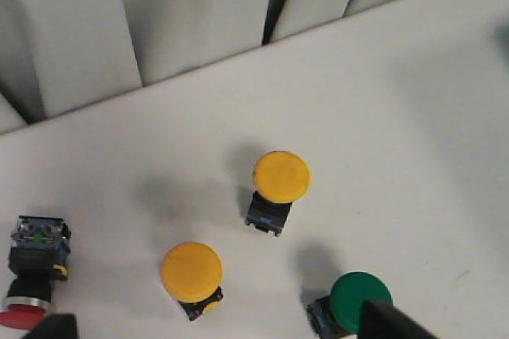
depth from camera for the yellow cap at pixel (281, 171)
0.356 metres.
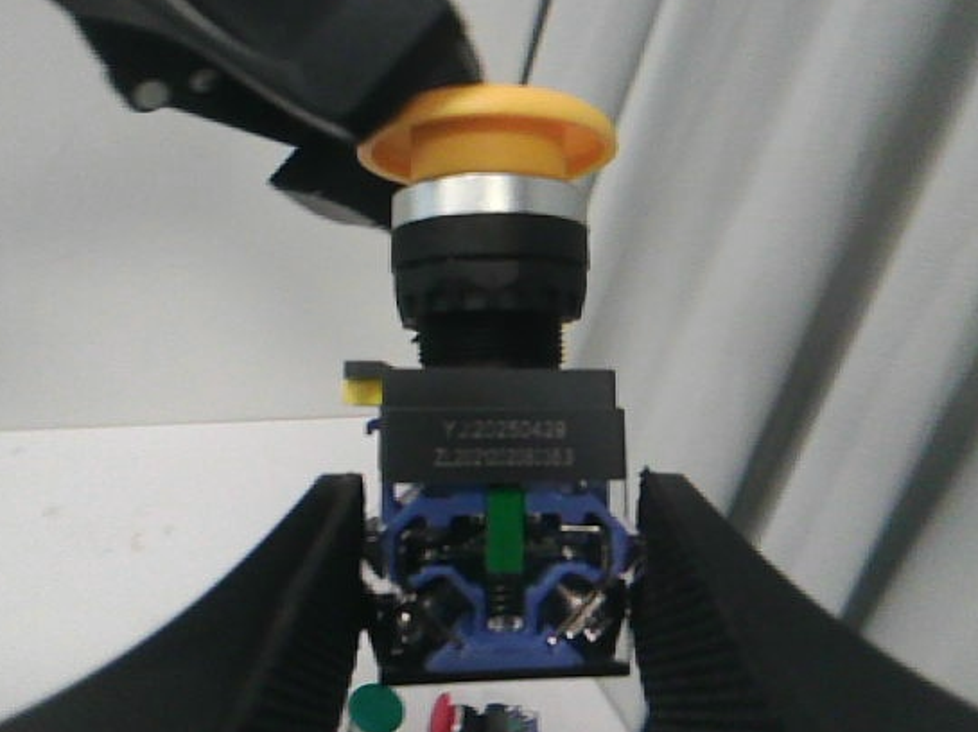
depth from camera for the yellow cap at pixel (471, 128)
0.124 metres.
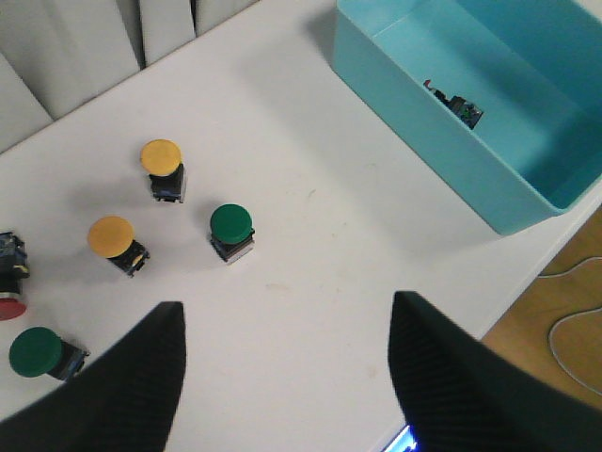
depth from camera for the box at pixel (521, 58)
0.617 metres.
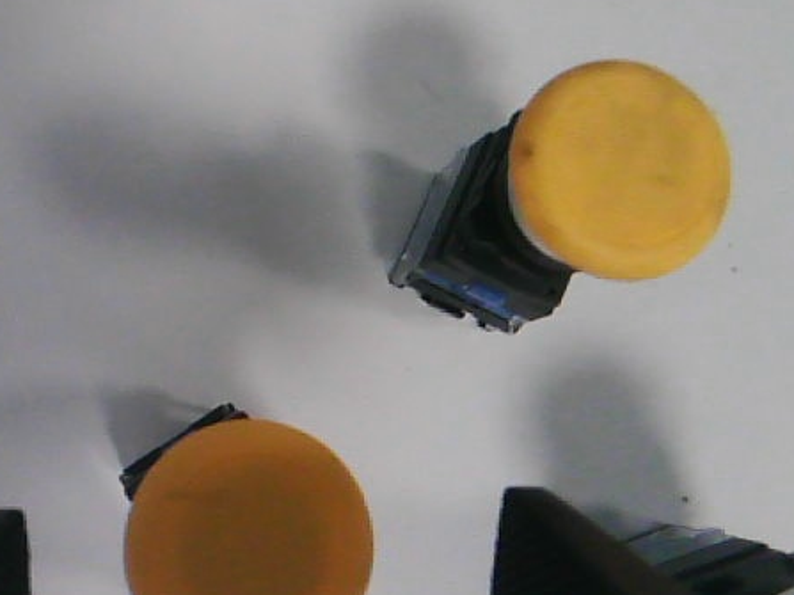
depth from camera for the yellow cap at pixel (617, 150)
0.153 metres.
